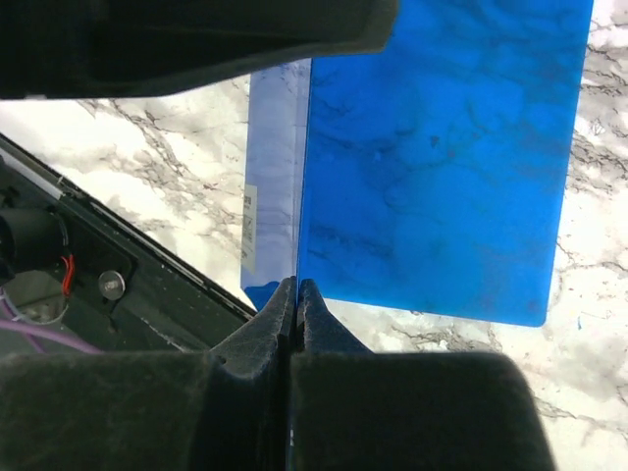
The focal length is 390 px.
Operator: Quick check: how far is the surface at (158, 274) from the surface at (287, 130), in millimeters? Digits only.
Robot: 189
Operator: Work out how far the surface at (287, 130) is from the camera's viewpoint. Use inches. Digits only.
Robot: 13.0
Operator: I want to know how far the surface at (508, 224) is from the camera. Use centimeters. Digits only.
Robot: 29.9
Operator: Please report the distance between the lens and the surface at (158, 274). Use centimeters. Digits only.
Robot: 37.7
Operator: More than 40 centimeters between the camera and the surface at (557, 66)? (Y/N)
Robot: N
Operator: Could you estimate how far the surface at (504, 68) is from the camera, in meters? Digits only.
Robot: 0.287
